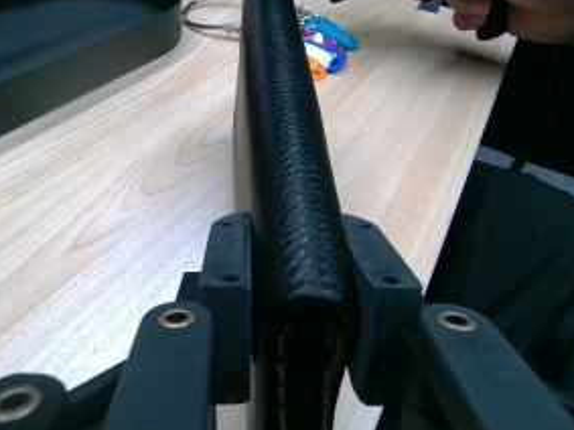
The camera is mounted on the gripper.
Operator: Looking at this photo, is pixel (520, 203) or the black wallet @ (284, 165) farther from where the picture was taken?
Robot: pixel (520, 203)
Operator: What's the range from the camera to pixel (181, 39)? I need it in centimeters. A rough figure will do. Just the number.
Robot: 36
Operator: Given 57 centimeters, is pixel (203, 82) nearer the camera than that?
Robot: Yep
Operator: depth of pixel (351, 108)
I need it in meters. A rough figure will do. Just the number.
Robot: 0.31
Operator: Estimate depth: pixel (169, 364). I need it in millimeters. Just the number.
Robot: 58
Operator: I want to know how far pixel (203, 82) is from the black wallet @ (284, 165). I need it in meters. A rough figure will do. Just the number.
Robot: 0.23
